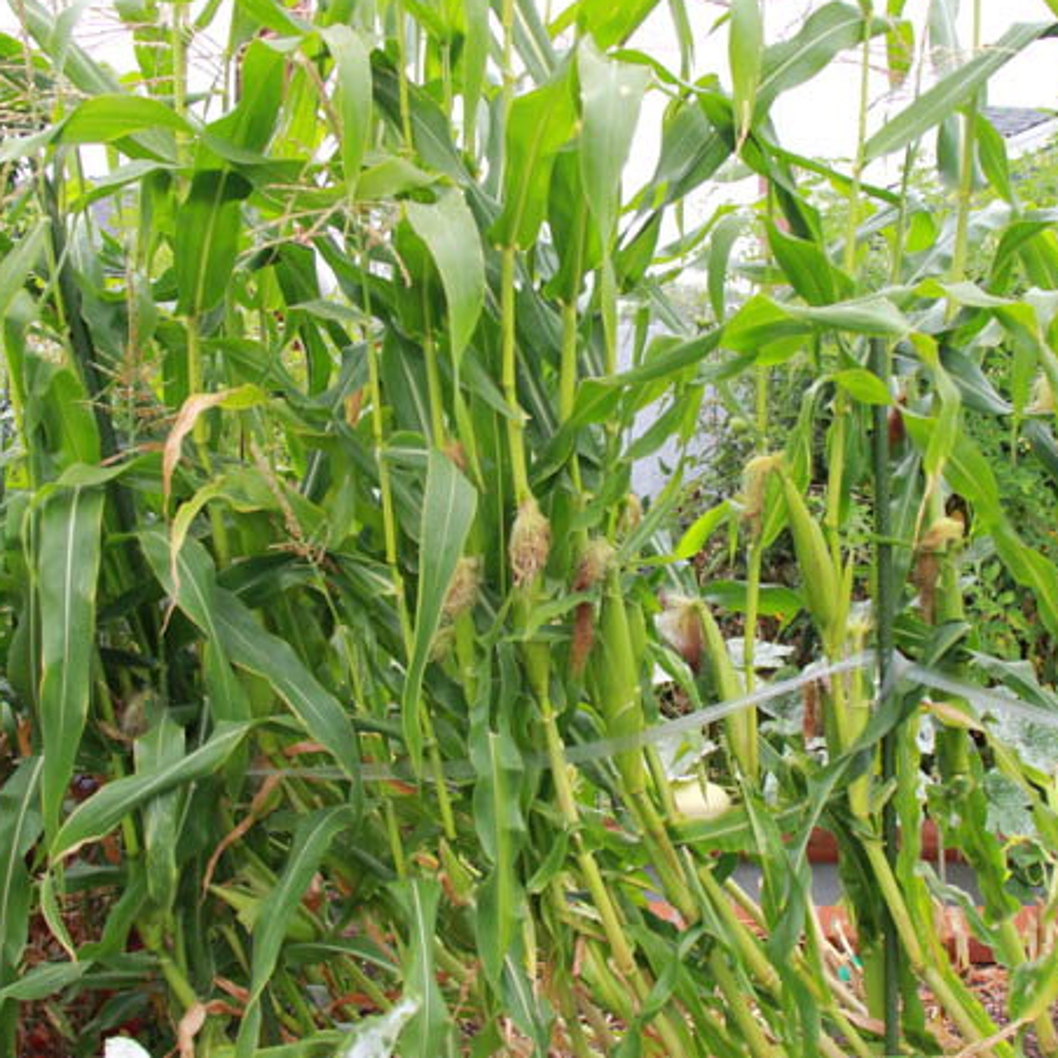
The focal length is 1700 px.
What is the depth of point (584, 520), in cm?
228.5
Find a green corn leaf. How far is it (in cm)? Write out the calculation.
Pixel: (66, 633)
Edges: (57, 820), (73, 488)
Apparent size = √((73 − 57)² + (820 − 488)²) = 332 px
True size ≈ 43.0 cm
Distance = focal length × true size / apparent size = 1700 × 43.0 / 332 = 220.2 cm
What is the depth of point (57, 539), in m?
2.215
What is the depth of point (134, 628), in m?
2.525
